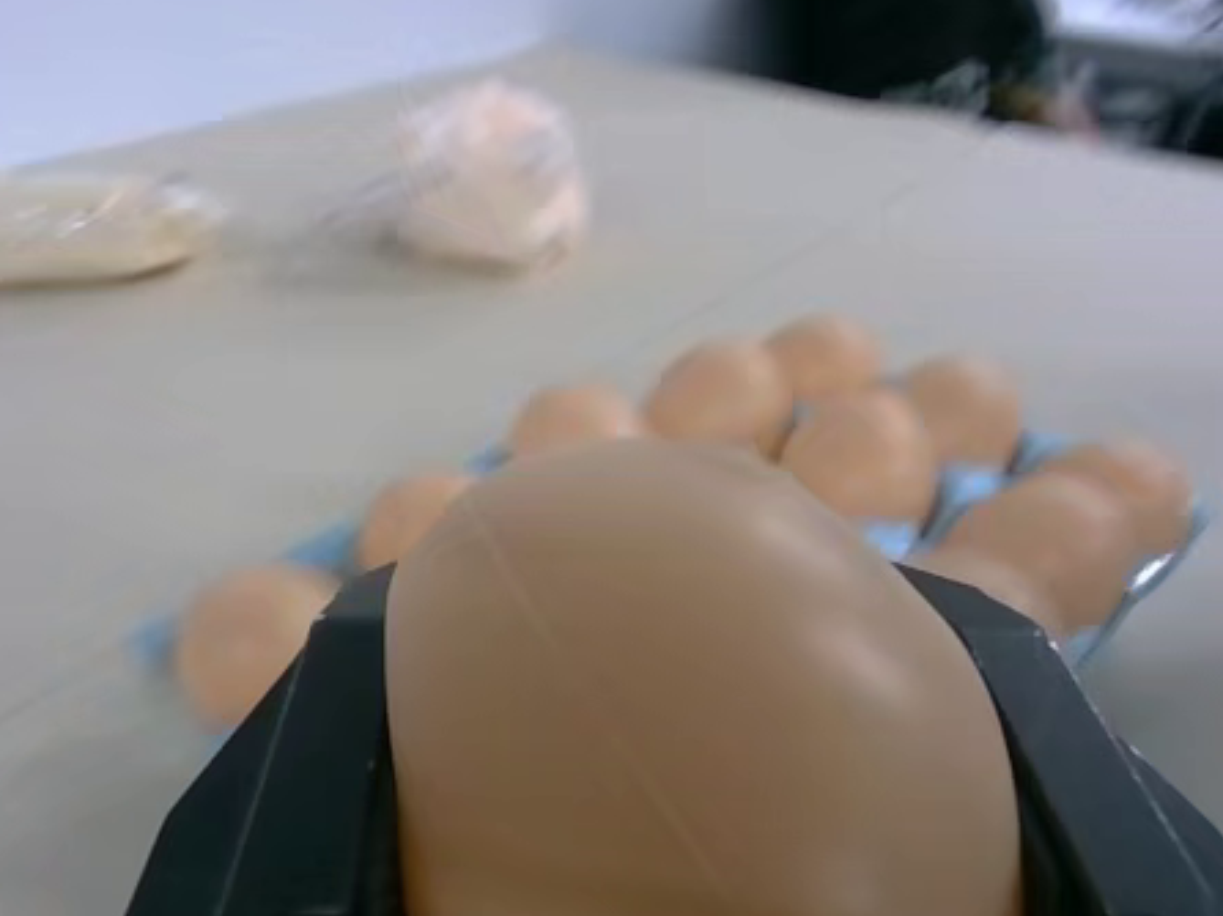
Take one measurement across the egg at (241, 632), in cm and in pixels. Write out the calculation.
Physical size ~ 3.3 cm
Opposite edges: (190, 701), (292, 565)
Apparent size = sqrt((292 - 190)**2 + (701 - 565)**2) = 170 px
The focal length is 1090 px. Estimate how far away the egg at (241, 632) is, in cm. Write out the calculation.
Depth = focal length * physical size / apparent size = 1090 * 3.3 / 170 = 21.2 cm
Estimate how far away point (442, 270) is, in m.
0.502
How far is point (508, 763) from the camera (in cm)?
6.3
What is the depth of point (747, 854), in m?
0.059
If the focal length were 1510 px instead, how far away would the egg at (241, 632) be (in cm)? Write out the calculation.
Depth = focal length * physical size / apparent size = 1510 * 3.3 / 170 = 29.3 cm
